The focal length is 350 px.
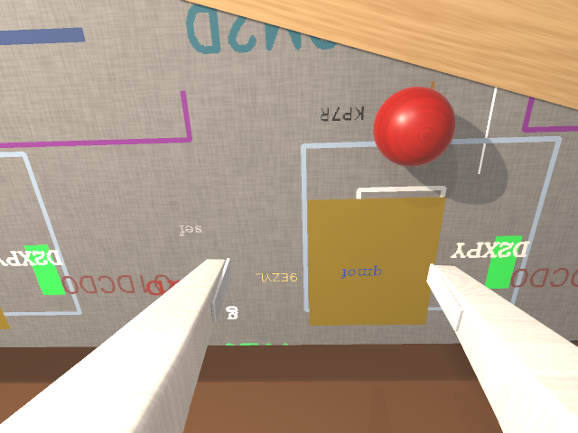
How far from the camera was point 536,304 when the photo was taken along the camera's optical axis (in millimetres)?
264

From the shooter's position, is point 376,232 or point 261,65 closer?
point 261,65

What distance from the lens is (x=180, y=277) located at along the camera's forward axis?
26.1 centimetres

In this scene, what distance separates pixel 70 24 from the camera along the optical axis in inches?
7.61

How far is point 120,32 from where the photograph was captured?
0.194m

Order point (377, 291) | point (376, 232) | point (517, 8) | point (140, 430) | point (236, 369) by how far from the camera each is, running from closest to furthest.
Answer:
point (140, 430), point (517, 8), point (376, 232), point (377, 291), point (236, 369)

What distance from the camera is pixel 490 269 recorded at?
252 mm

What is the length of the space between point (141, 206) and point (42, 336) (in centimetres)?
15.8

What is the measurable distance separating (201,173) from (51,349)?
1.871ft

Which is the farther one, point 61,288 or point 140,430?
point 61,288

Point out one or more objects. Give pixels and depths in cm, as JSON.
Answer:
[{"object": "ball", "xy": [414, 126], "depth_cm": 17.1}]

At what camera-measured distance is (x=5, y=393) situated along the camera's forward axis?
1.696ft

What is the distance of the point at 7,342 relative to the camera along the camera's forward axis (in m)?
0.292

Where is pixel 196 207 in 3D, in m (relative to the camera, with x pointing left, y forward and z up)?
(0.063, 0.237, 0.006)

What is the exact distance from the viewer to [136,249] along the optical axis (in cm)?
25.2

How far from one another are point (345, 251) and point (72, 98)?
200mm

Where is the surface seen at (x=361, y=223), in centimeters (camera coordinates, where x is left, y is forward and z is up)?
(-5.0, 23.9, -0.5)

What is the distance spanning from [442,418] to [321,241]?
0.374 metres
